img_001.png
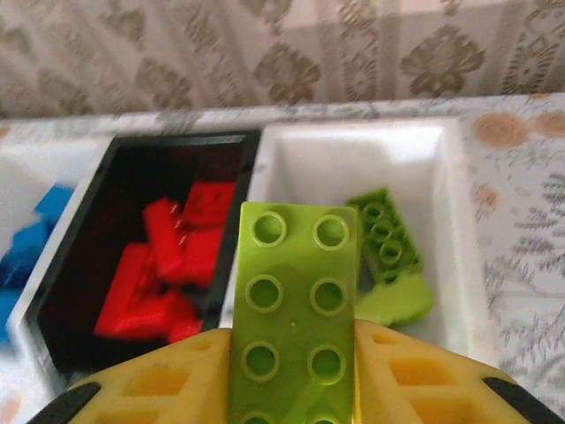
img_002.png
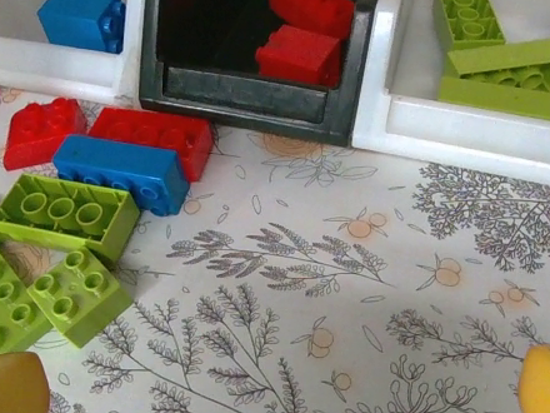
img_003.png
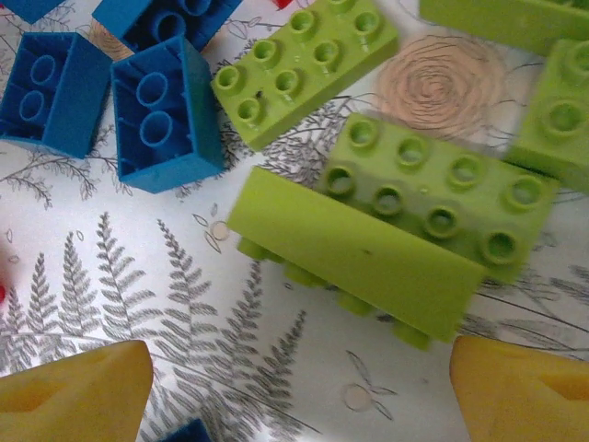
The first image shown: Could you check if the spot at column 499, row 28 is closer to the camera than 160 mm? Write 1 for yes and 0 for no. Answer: 0
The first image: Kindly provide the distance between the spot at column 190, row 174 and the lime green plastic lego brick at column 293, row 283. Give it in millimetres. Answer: 206
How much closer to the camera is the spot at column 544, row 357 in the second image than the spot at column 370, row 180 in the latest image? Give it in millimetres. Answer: 23
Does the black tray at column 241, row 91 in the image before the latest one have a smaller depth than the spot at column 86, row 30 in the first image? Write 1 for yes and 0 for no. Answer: 1
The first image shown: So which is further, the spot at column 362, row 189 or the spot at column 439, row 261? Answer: spot at column 362, row 189
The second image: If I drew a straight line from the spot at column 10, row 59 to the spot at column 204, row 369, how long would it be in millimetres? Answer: 219
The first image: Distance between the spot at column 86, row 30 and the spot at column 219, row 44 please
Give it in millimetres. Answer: 133
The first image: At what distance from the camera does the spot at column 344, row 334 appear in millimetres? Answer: 83
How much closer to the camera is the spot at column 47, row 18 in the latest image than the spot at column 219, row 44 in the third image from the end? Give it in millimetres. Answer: 135
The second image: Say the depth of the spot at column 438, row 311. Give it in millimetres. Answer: 221
